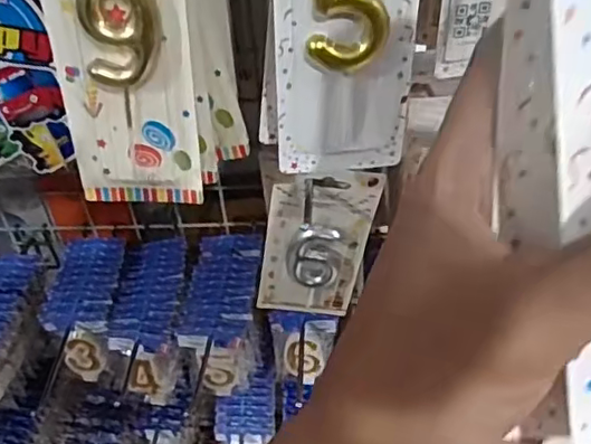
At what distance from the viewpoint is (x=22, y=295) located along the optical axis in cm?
64.4

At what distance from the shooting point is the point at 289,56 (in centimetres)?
32.6

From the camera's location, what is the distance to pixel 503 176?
0.582 ft

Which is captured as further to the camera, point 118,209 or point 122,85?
point 118,209

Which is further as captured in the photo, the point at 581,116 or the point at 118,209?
the point at 118,209

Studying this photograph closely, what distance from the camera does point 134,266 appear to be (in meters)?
0.67

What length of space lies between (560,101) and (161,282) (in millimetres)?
545

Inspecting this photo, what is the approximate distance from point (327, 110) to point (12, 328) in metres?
0.44

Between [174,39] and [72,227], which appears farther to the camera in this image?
[72,227]

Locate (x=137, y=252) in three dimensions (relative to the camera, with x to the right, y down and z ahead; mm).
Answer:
(-172, 33, 695)

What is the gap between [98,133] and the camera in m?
0.35

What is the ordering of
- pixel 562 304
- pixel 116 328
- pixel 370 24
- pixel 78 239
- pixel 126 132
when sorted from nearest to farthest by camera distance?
pixel 562 304 → pixel 370 24 → pixel 126 132 → pixel 116 328 → pixel 78 239

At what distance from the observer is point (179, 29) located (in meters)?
0.32

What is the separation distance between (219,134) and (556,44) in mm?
264

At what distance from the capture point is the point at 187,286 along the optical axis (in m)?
0.64

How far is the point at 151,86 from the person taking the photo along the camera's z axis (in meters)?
0.34

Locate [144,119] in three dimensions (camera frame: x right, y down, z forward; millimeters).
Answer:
(-82, -55, 350)

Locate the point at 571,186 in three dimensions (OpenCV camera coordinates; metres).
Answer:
(0.061, -0.008, 0.150)

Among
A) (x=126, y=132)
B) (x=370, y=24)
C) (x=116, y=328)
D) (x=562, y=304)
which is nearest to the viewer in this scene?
(x=562, y=304)

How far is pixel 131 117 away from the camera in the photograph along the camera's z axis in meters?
0.35

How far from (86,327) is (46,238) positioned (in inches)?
6.04

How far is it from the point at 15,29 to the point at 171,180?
13.0 centimetres

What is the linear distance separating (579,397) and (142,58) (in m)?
0.25
